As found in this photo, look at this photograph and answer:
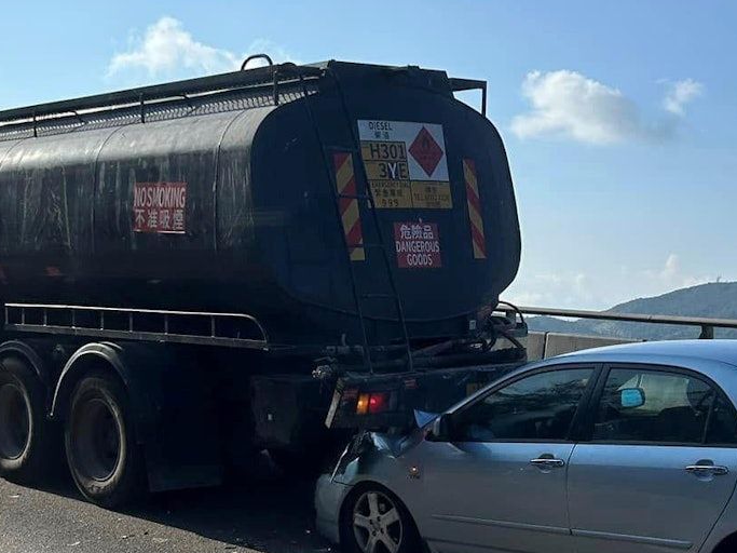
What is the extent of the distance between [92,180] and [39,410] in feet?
6.44

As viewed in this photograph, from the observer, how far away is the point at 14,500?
991cm

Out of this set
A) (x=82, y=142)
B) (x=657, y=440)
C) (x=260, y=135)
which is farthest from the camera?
(x=82, y=142)

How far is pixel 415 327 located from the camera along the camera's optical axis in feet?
30.9

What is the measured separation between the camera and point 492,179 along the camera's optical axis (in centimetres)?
1011

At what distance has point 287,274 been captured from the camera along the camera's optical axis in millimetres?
8541

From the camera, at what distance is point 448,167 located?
975 cm

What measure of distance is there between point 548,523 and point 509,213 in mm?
4026

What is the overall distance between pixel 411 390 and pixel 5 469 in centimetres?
429

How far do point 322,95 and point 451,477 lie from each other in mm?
3088

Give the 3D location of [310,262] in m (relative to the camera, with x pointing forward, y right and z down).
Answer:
(8.67, -0.40, -0.09)

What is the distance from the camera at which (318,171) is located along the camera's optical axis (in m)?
8.77

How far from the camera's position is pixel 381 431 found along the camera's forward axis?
7.90 meters

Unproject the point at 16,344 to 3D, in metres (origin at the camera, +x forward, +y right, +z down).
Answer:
(10.68, -2.97, 0.57)

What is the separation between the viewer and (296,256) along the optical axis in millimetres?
8607

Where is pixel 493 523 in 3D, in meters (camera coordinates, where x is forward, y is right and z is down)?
(6.94, 0.68, 1.34)

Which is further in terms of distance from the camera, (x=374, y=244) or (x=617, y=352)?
(x=374, y=244)

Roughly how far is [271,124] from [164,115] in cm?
160

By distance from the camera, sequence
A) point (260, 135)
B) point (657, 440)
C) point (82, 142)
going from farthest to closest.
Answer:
point (82, 142) → point (260, 135) → point (657, 440)

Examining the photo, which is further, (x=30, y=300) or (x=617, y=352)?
(x=30, y=300)

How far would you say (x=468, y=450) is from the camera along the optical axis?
281 inches

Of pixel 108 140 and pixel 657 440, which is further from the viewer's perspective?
pixel 108 140

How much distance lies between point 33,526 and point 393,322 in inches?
115
